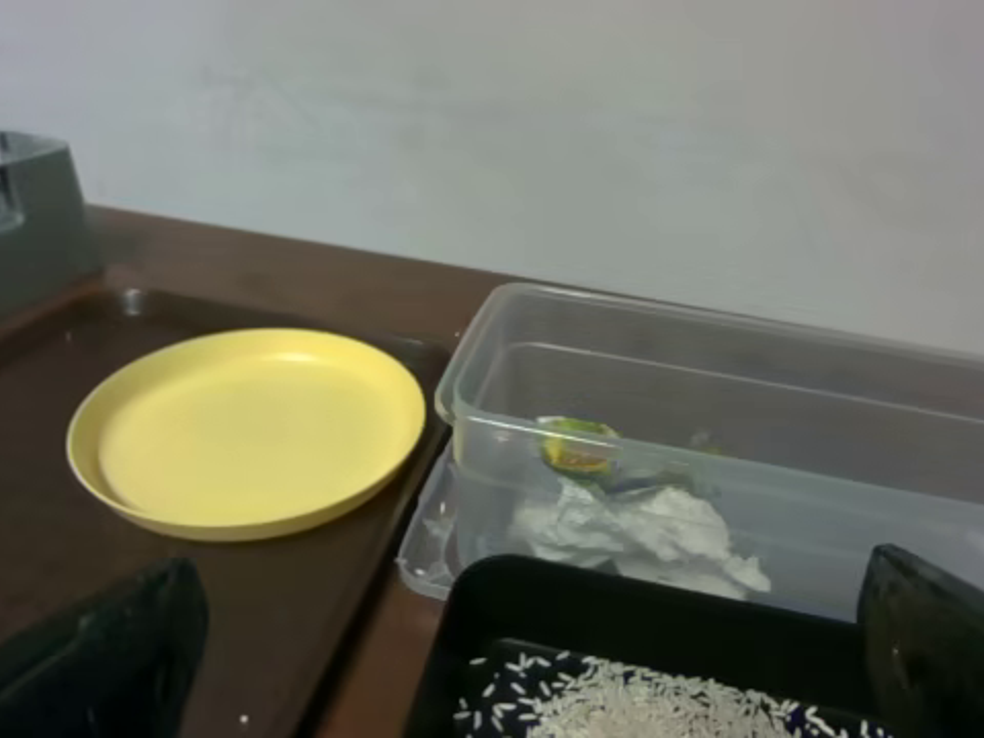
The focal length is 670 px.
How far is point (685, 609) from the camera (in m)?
0.26
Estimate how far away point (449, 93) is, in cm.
55.5
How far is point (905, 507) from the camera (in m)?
0.25
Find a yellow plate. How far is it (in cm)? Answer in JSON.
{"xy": [244, 433], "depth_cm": 37.9}
